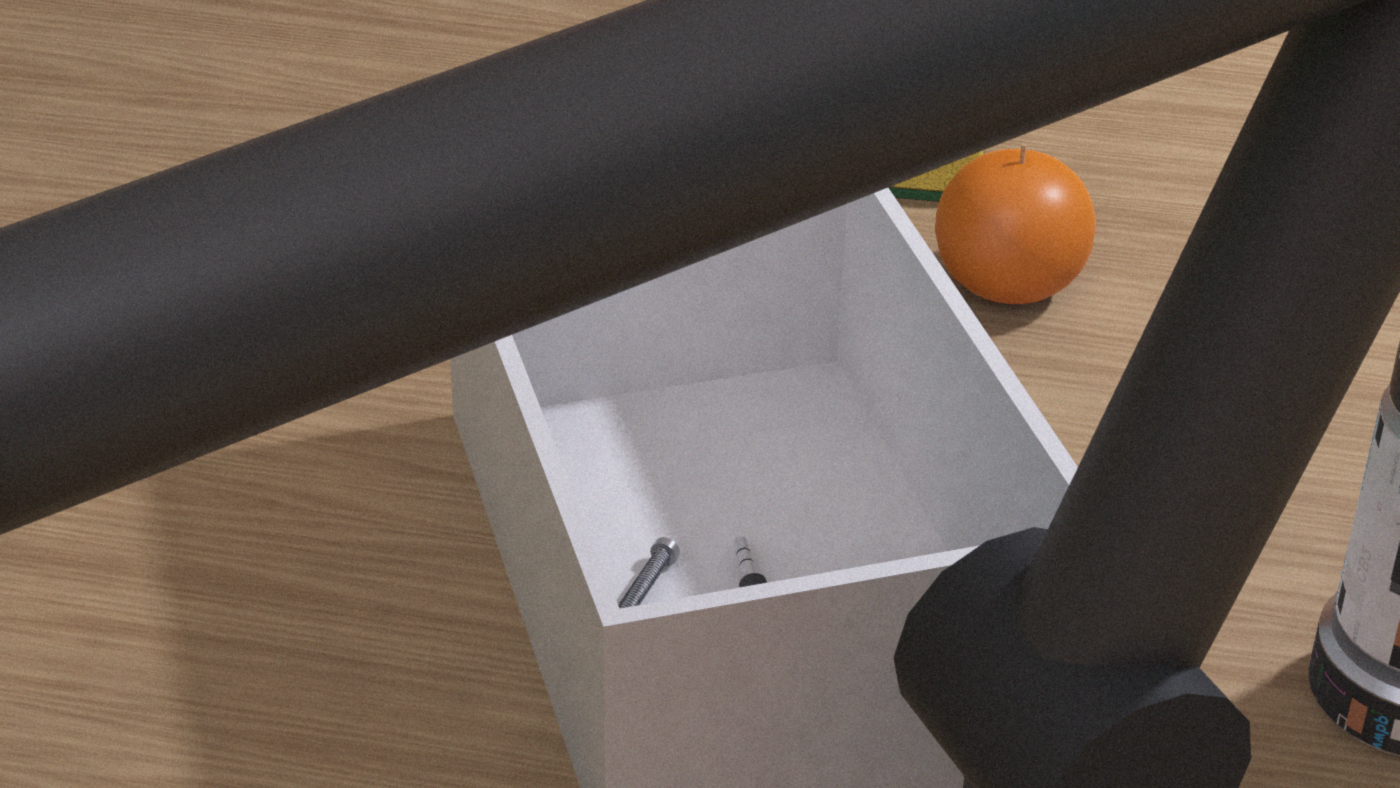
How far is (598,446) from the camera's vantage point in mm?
1120

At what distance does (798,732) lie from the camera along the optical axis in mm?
899

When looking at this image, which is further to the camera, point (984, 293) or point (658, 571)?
point (984, 293)

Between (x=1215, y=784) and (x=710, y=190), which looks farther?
(x=1215, y=784)

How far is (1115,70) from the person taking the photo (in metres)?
0.588

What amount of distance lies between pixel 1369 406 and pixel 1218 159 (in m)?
0.241

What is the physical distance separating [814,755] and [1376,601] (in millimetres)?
233

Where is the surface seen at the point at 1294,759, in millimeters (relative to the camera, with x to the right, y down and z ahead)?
(241, 148, 962)

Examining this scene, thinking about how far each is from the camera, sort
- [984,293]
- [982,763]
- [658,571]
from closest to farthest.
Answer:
[982,763] < [658,571] < [984,293]

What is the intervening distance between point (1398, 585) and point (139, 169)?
73.6 centimetres

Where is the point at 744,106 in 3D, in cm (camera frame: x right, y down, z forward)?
(1.0, -6.6, 54.6)

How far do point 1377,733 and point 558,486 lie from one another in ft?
1.136

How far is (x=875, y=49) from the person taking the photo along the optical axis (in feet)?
1.824

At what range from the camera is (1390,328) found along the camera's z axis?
1.217m

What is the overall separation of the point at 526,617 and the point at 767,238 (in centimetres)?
22.9

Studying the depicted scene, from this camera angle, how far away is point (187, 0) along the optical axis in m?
1.497

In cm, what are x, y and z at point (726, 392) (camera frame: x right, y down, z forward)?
(1.3, -0.1, 115.7)

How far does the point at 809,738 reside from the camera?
2.960 feet

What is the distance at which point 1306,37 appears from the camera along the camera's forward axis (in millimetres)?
668

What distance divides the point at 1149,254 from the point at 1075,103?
0.695 meters

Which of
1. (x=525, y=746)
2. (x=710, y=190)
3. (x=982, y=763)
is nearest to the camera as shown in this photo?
(x=710, y=190)

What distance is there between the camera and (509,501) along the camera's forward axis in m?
1.010

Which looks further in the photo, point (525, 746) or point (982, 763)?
point (525, 746)
